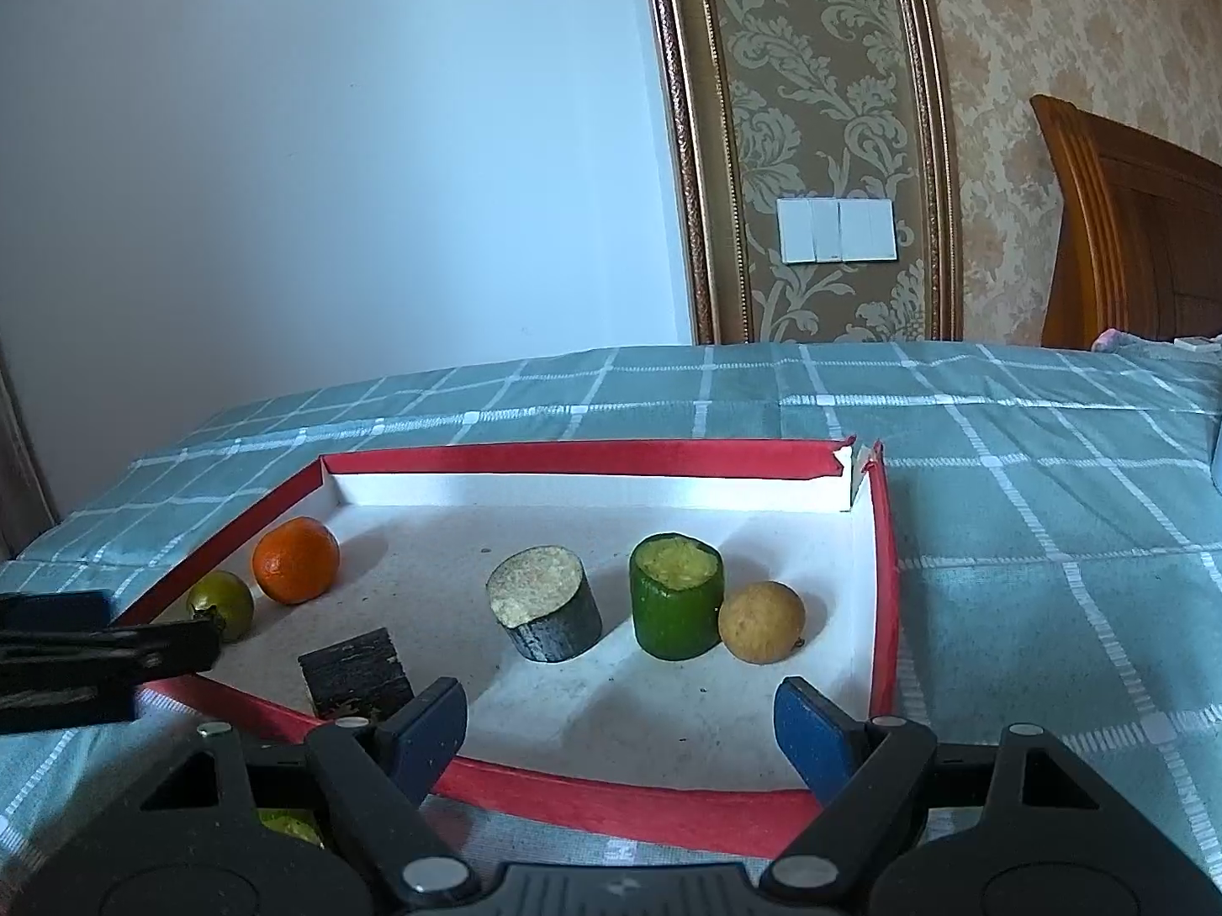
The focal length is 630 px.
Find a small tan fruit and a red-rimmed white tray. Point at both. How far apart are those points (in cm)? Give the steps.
Small tan fruit: at (760, 622), depth ≈ 20.3 cm
Red-rimmed white tray: at (595, 460), depth ≈ 31.8 cm
Difference in the image plane ≈ 9.0 cm
Depth difference = 31.8 − 20.3 = 11.5 cm
Total distance = √(difference in the image plane² + depth difference²) = √(9.0² + 11.5²) = 14.6 cm
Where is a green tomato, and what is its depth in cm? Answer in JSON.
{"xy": [222, 603], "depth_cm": 24.7}
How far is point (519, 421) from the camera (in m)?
0.472
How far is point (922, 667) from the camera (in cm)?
20.2
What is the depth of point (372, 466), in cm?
36.3
